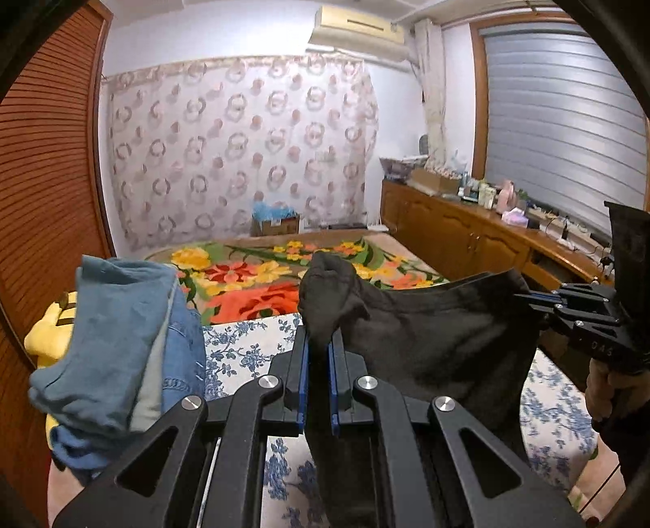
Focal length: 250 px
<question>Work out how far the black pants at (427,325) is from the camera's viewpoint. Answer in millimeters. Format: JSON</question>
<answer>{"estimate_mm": 142}</answer>
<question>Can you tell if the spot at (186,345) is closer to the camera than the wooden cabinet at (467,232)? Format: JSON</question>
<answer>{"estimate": true}</answer>
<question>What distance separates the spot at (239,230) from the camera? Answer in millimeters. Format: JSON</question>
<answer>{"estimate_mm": 1877}</answer>
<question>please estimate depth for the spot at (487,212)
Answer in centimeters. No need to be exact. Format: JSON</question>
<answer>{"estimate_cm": 129}</answer>
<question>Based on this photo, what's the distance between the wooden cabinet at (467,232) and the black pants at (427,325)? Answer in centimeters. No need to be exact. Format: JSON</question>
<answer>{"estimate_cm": 147}</answer>
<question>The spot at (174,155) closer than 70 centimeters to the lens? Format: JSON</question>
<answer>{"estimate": false}</answer>
